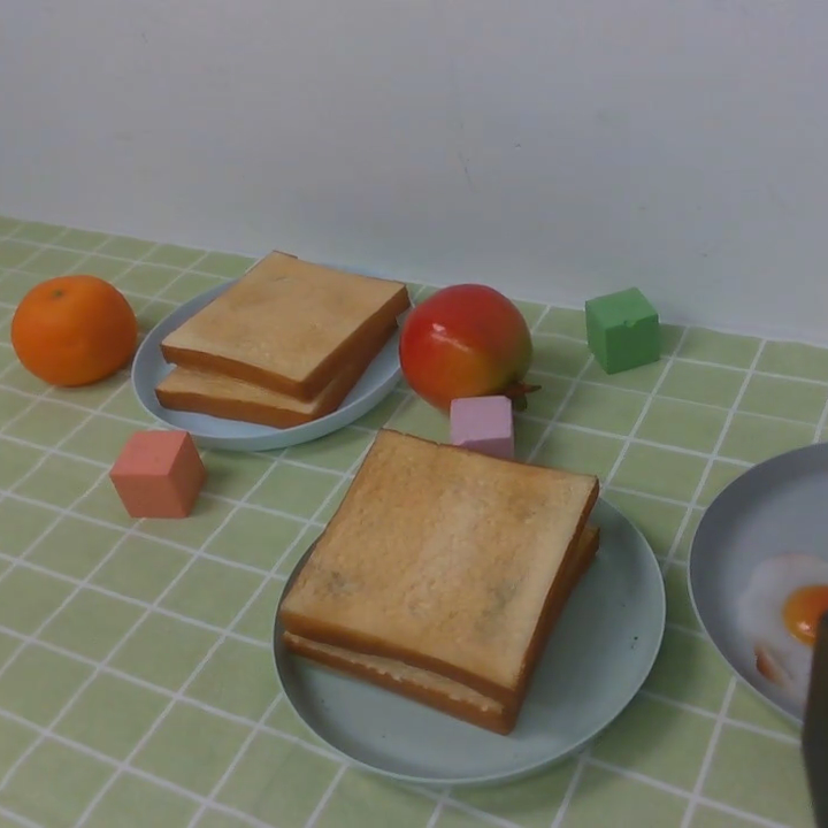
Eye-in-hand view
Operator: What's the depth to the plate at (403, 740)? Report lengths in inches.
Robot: Its depth is about 18.3in.
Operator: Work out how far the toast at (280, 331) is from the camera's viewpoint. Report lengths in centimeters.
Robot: I'd estimate 65.9cm.
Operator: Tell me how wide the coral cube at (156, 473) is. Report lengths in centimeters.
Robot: I'd estimate 5.4cm.
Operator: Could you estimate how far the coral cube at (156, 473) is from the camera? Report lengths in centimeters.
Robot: About 57.6cm from the camera.
